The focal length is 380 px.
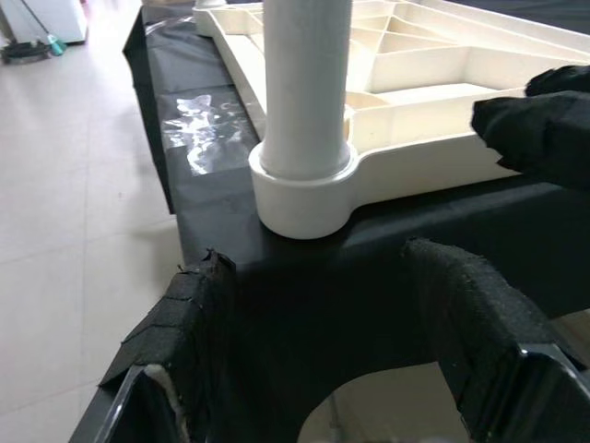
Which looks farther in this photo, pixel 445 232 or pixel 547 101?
pixel 445 232

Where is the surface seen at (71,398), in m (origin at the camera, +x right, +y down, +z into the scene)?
(-0.520, 0.396, 0.841)

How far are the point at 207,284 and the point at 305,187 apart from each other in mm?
100

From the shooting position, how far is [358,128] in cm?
24.7

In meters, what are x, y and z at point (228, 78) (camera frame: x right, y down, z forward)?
(-0.081, -0.157, 0.411)

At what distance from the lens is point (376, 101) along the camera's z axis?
253 millimetres

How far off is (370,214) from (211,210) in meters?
0.094

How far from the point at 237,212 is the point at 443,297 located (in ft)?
0.521

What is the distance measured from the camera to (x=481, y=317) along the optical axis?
0.067 metres

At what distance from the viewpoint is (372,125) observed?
9.76 inches

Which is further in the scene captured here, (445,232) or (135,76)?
(135,76)

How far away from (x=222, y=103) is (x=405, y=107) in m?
0.184

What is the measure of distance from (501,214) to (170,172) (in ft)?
0.716

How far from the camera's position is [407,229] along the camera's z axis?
202 mm

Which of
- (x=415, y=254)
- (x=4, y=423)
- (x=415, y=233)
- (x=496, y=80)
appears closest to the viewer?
(x=415, y=254)

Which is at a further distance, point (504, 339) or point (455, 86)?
point (455, 86)

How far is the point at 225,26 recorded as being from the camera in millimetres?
541

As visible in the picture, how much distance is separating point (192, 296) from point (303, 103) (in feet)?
0.357

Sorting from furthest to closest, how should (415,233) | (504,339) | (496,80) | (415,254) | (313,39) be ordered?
1. (496,80)
2. (415,233)
3. (313,39)
4. (415,254)
5. (504,339)

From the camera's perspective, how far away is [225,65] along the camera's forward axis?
0.451 m

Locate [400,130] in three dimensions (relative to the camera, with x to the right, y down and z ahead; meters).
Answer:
(0.067, -0.062, 0.254)

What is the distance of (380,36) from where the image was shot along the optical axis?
42.4 centimetres

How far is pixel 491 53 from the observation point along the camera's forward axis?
360mm
